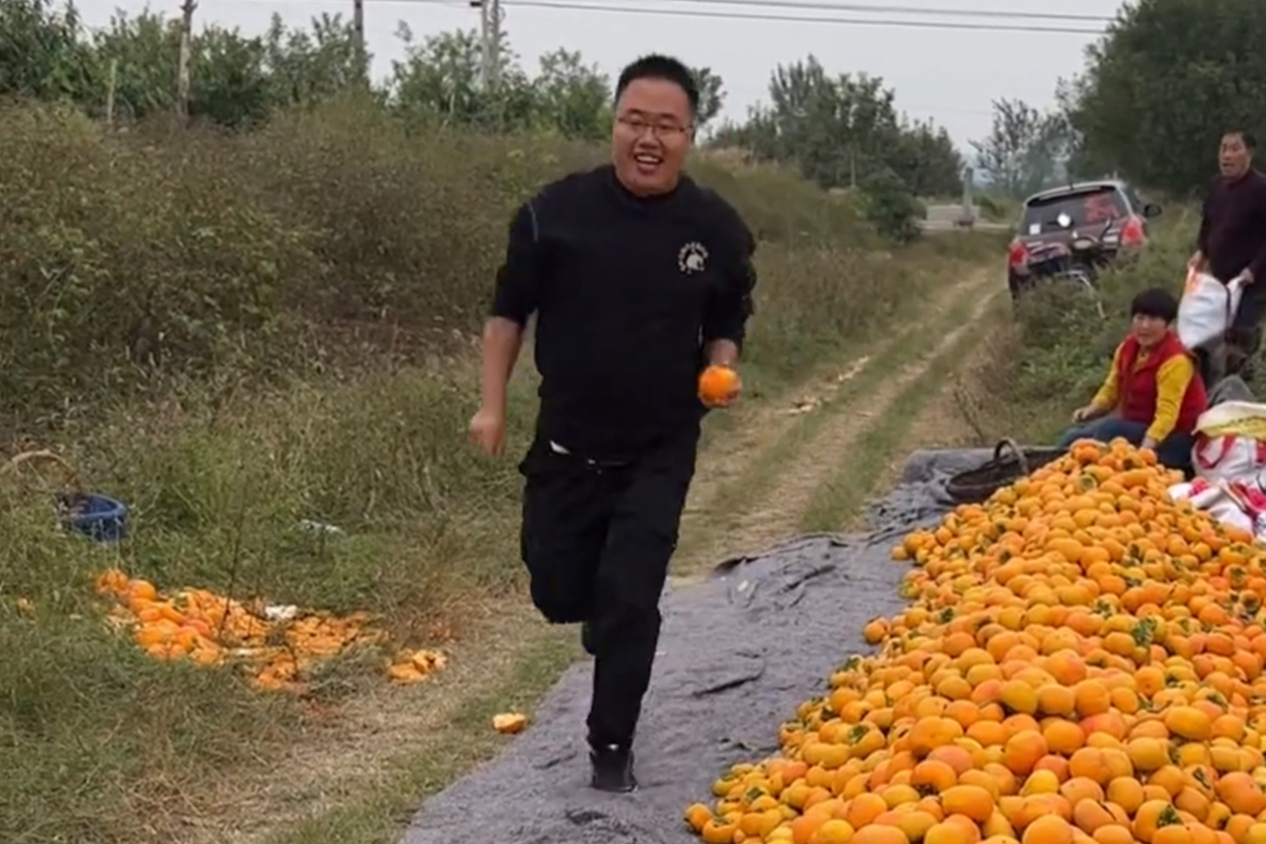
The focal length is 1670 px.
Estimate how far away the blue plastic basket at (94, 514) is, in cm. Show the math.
Edges: (61, 515), (127, 515)
True size: about 25.9 cm
Size in the image = 127 - 61 = 66 px
Depth = focal length * true size / size in the image = 1670 * 25.9 / 66 = 655.3 cm
